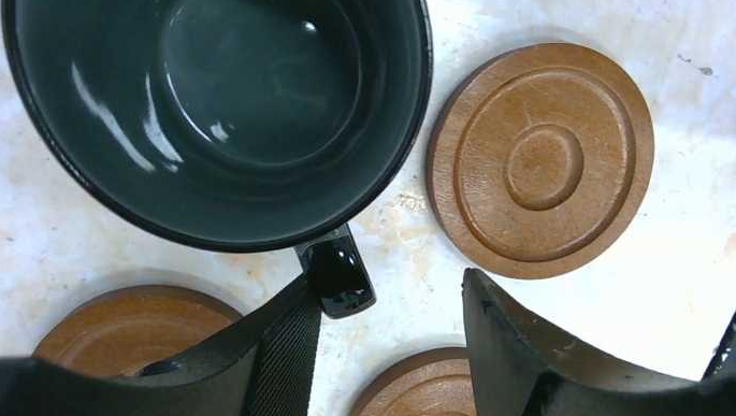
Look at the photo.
<question>How far is the surface at (626, 292) from where the picture was taken? Answer in cm. Number only.</question>
<answer>24.6</answer>
<question>Is the surface at (578, 12) more than 10 cm from where the picture was taken? Return a boolean.</question>
<answer>True</answer>
<question>What's the camera's distance to the surface at (567, 314)? Answer in cm. Number only.</question>
<answer>24.4</answer>
<question>What distance separates the surface at (69, 1) from the camera? Answer in cm. Number only.</question>
<answer>10.9</answer>
<question>How far back from the lens is the surface at (488, 348)? Answer in cm. Number only.</question>
<answer>10.8</answer>
<question>Between the surface at (488, 348) and the surface at (626, 292), how far is it? Answer in cm. Number only.</question>
<answer>17.9</answer>
<question>How far back from the lens is the surface at (475, 141)? Answer in cm. Number only.</question>
<answer>20.4</answer>
